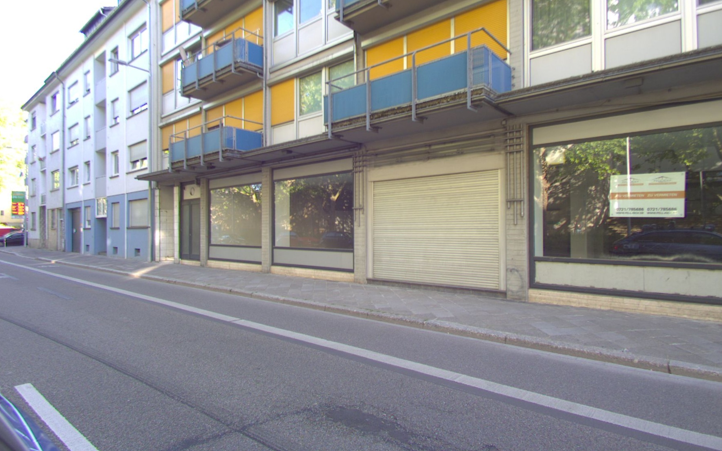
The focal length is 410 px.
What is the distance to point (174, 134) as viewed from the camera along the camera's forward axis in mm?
17375

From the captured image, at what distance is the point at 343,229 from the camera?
71.4 feet

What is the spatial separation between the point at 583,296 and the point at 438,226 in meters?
3.11

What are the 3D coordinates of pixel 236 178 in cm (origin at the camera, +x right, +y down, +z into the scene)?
(-446, -166, 1433)

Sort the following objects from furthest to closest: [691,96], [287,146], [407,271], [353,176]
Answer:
1. [353,176]
2. [287,146]
3. [407,271]
4. [691,96]

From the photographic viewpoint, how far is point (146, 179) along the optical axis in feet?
55.5

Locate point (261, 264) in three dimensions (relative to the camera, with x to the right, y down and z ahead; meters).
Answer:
(-3.35, 1.27, 13.44)

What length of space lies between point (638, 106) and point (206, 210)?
13.8 m

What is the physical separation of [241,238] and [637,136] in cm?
1383

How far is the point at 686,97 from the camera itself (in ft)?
21.0

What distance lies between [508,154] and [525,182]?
25.1 inches

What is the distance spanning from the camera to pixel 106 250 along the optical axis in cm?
2249

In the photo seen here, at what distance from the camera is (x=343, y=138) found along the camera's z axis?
32.2 feet

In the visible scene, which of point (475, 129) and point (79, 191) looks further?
point (79, 191)

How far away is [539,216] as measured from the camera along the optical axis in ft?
26.8

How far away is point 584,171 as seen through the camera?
12.0 metres

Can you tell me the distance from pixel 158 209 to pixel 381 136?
12938mm

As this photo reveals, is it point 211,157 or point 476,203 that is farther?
point 211,157

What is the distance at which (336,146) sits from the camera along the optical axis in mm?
10890

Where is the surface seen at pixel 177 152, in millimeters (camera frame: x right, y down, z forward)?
(-6465, -2505, 14078)

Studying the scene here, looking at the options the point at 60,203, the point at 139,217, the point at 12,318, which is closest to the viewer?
the point at 12,318

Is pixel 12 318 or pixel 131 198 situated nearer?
pixel 12 318

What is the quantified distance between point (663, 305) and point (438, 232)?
13.6 feet
